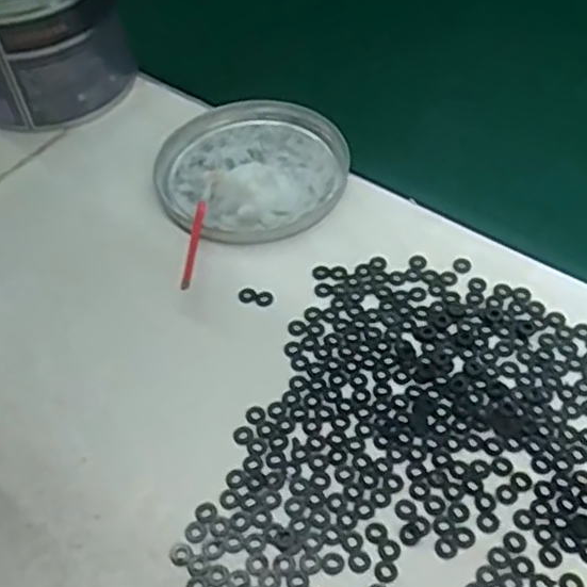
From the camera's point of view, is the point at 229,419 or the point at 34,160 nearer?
the point at 229,419

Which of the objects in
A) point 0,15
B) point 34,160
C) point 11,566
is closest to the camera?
point 11,566

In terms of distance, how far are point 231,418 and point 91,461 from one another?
0.076 metres

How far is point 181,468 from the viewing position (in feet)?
1.209

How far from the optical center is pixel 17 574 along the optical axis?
33.5 cm

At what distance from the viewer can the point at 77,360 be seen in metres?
0.415

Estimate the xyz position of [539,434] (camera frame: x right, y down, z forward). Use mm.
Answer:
(126, 72, 367)

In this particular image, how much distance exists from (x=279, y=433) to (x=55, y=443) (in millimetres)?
118

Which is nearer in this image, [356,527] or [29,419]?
[356,527]

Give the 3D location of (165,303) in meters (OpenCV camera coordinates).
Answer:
(-0.075, 0.006, 0.428)

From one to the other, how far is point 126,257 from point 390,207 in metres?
0.171

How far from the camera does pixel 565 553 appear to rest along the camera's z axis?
326 millimetres

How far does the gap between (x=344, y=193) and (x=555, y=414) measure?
200 millimetres

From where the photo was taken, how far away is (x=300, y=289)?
43.6 centimetres

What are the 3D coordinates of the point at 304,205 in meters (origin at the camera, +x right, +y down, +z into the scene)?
(0.007, -0.057, 0.481)

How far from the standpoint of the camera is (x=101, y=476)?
1.209ft

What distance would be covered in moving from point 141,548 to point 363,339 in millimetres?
164

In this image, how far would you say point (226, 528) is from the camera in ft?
1.126

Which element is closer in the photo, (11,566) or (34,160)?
(11,566)

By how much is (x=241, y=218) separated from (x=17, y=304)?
5.86 inches

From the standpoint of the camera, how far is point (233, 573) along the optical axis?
1.078 ft

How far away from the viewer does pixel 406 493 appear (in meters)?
0.350

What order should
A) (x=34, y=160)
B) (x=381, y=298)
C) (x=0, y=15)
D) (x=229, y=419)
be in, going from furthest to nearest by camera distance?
1. (x=34, y=160)
2. (x=0, y=15)
3. (x=381, y=298)
4. (x=229, y=419)
